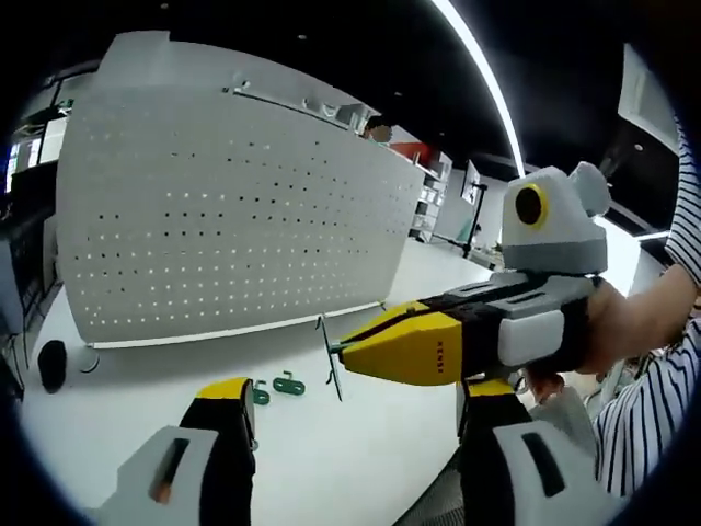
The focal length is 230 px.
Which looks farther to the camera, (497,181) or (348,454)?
(497,181)

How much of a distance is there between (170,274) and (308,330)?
0.274 m

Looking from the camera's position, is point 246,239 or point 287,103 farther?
point 287,103

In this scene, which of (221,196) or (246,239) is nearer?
(221,196)

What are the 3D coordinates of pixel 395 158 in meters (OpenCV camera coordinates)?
(0.091, -0.237, 0.444)

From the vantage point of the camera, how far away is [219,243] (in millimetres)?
288

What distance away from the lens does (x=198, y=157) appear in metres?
0.219

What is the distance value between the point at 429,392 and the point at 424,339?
33.3 centimetres

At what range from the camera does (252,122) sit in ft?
0.797

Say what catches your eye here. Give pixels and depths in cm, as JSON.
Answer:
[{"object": "white pegboard", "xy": [219, 219], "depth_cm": 27.4}]

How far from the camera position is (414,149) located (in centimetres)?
387.3

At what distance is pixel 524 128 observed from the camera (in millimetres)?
2312

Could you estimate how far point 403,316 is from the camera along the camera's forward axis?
4.18 inches

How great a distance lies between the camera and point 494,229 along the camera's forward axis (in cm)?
445.7

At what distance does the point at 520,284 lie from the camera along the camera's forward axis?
0.105 metres

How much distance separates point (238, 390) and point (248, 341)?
1.006 ft

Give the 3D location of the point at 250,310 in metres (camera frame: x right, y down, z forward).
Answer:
(-0.174, 0.068, 0.365)

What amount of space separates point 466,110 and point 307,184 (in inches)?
141.84
